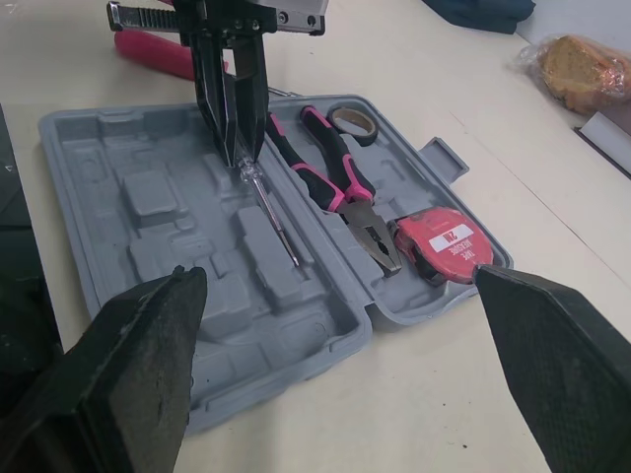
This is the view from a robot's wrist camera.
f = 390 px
Input: What's the z-distance of the surface at x=395, y=419 from the camera?
1: 5.7 cm
2: 12.9 cm
3: 19.4 cm
4: 8.5 cm
Output: 3: 19.4 cm
Input: depth from camera for the surface at x=457, y=170
1: 81.5 cm
2: 30.4 cm
3: 49.8 cm
Output: 2: 30.4 cm
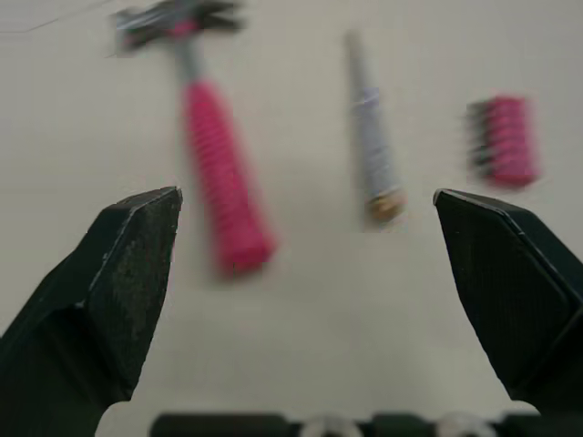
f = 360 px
Input: What's the z-distance of the surface at x=249, y=205 from the camera?
1: 9.3 cm
2: 5.4 cm
3: 15.9 cm
4: 3.2 cm
Output: 3: 15.9 cm
Input: depth from camera for the surface at x=489, y=252
1: 10.6 cm
2: 15.1 cm
3: 21.6 cm
4: 7.4 cm
Output: 4: 7.4 cm
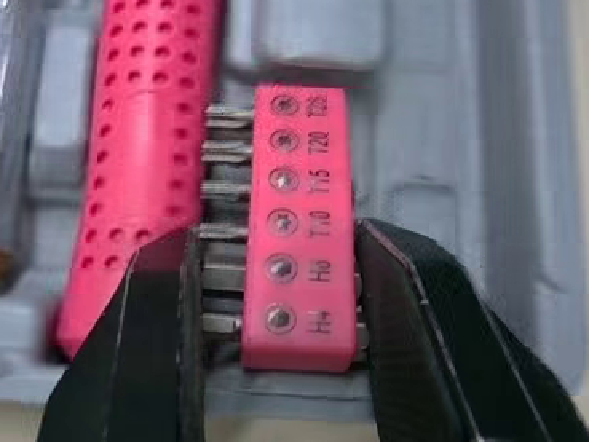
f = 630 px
Input: What's the z-distance of the surface at x=422, y=45 from the camera?
1: 5.9 cm
2: 12.8 cm
3: 8.7 cm
Output: 2: 12.8 cm
Input: depth from camera for the pink bit holder @ x=304, y=225
1: 9.7 cm
2: 17.4 cm
3: 55.8 cm
4: 31.2 cm
Output: 1: 9.7 cm
